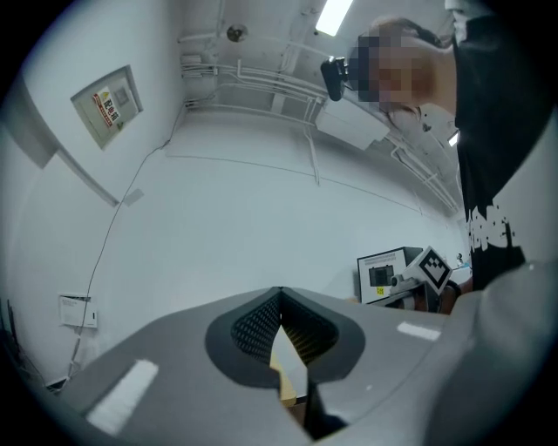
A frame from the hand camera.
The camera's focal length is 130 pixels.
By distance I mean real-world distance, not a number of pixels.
Measured point to point, the point at column 253, row 122 and the point at column 324, row 206 are 1466 mm apart.
In this image, the depth of the point at column 320, row 228 is roughly 1090 mm.
Measured point to point, the point at column 223, row 186 and the point at column 202, row 138 are 793 mm apart.
